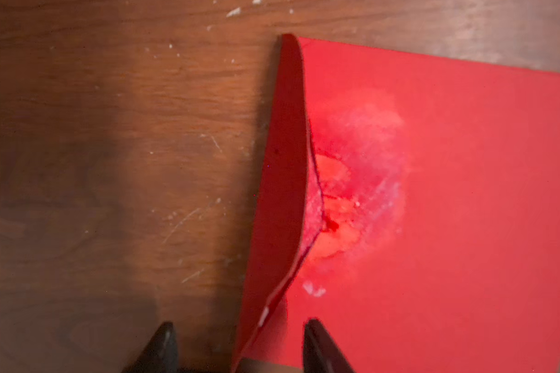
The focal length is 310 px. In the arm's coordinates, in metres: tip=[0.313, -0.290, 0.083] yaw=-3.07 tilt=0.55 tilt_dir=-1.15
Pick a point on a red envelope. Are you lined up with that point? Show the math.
Red envelope: at (446, 173)
Going straight down, the gripper lands at: (270, 265)
Gap right in the picture ≈ 0.080 m
Gap up in the picture ≈ 0.045 m
Picture right, in the arm's axes = (cos(yaw), sin(yaw)) = (cos(-3.07), sin(-3.07)) = (-0.997, -0.072)
Picture up, in the arm's axes = (-sin(yaw), cos(yaw)) = (0.072, -0.997)
Move = gap right × picture right + gap up × picture up = 0.080 × (-0.997, -0.072) + 0.045 × (0.072, -0.997) = (-0.077, -0.051) m
Goal = tip + move = (0.313, -0.290) + (-0.077, -0.051) = (0.236, -0.341) m
Distance to move = √((-0.077)² + (-0.051)²) = 0.092 m
Lined up (within 0.02 m)? 0.092 ≥ 0.02, so no
